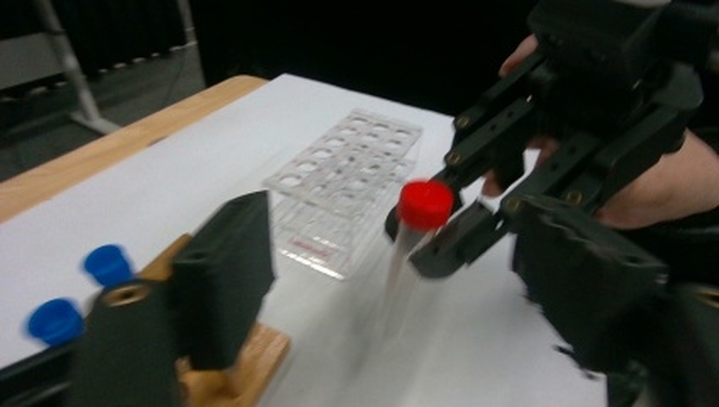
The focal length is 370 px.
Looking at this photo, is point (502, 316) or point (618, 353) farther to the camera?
point (502, 316)

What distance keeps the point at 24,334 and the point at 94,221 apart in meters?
0.115

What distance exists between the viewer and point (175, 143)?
1.476ft

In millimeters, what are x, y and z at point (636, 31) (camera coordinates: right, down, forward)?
(95, -59, 125)

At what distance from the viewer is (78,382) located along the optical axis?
1.90 inches

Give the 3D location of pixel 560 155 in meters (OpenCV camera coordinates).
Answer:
(0.084, -0.021, 0.154)

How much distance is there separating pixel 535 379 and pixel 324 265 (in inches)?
6.98

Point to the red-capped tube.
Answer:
[421, 206]

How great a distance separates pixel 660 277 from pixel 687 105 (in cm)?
12.0

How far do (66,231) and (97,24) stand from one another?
85.93 inches

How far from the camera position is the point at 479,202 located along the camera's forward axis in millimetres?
154

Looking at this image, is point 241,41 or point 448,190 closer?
point 448,190

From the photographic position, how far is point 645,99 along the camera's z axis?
14.7 cm

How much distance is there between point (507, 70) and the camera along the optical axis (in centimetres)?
19.6

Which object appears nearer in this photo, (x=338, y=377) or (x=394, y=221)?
(x=394, y=221)

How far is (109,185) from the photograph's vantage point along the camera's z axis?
380 mm

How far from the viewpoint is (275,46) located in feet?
3.962

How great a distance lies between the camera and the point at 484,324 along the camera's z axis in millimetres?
284
